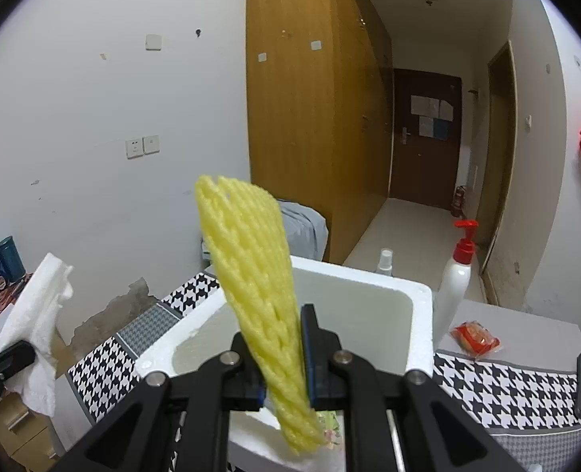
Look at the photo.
What is the depth value of the spot at (484, 183)? Answer in m. No need to be exact. Number only.
Answer: 1.9
Estimate how far from the lens the spot at (474, 155) is. Answer in m. No need to be exact. Number only.
Answer: 2.4
Can you tell how far the spot at (191, 219) is from the camera? Answer in m. No need to be exact. Number only.
Answer: 1.3
distance from camera to the spot at (277, 124)? Answer in m. No need to be exact. Number only.
Answer: 1.4
